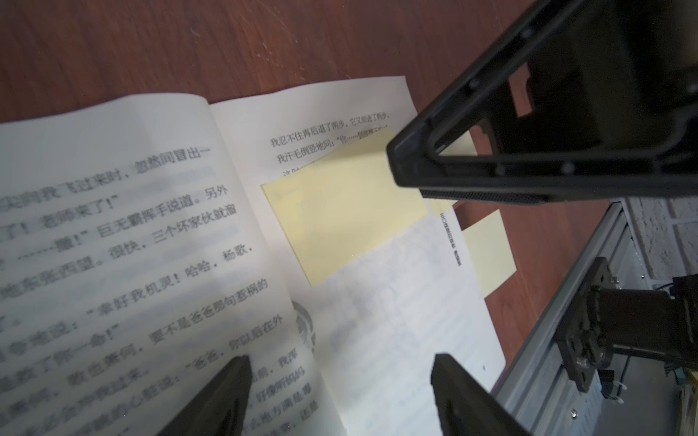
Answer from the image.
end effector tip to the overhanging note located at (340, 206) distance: 7.5 centimeters
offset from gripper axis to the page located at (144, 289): left: 7.8 centimeters / up: 2.3 centimeters
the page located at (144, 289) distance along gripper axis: 1.1 centimeters
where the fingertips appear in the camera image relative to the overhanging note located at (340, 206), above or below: below
